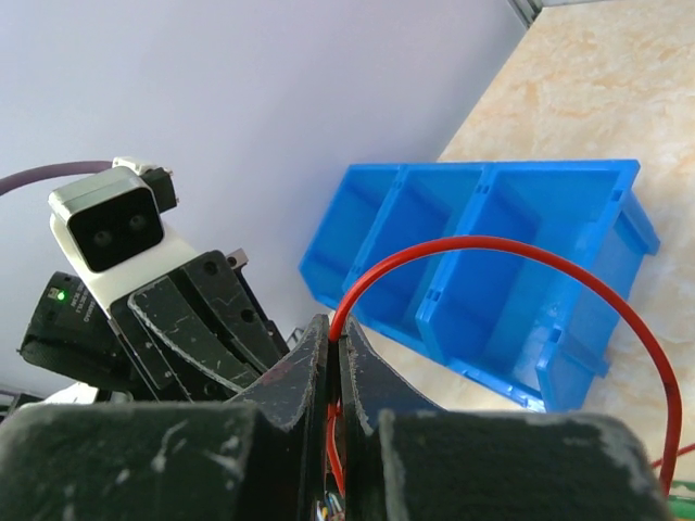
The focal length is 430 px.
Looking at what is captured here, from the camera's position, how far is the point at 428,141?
2.600 ft

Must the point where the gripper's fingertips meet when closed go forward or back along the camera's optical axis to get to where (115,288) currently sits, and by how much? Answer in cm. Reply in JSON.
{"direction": "forward", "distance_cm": 6.8}

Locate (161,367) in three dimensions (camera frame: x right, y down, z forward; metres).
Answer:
(-0.093, 0.052, 0.211)

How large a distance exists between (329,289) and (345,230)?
106 millimetres

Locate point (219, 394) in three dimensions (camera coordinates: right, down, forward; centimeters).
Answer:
(-6.4, 6.6, 21.3)

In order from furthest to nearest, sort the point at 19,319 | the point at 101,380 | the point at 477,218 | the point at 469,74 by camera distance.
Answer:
the point at 469,74, the point at 19,319, the point at 477,218, the point at 101,380

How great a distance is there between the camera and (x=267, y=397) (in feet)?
0.254

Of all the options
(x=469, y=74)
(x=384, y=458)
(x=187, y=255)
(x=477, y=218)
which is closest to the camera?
(x=384, y=458)

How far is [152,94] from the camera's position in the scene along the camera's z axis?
0.581 meters

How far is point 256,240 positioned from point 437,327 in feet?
1.257

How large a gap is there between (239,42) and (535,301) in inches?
20.81

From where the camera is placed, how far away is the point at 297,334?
2.749 feet

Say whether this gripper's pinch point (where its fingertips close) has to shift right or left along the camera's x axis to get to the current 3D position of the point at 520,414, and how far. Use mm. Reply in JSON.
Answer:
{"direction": "right", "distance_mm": 18}

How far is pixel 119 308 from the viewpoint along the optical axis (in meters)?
0.210

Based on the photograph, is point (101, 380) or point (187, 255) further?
point (101, 380)

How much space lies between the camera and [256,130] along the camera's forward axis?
658 millimetres

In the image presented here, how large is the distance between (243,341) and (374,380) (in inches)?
5.21

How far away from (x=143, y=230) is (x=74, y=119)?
454 mm

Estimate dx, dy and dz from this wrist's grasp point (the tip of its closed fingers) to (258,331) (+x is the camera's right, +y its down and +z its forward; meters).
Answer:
(-0.040, 0.013, 0.063)

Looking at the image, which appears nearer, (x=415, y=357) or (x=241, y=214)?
(x=415, y=357)

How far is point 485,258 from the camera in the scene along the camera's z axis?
0.495 m

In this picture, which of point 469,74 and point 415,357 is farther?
point 469,74

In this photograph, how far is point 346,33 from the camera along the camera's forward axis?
65.3 centimetres

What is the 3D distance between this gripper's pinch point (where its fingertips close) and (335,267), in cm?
59.5

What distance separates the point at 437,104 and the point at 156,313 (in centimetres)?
69.4

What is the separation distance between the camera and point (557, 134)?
584mm

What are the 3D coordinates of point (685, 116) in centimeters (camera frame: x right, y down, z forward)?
(37.4, -16.3, 46.5)
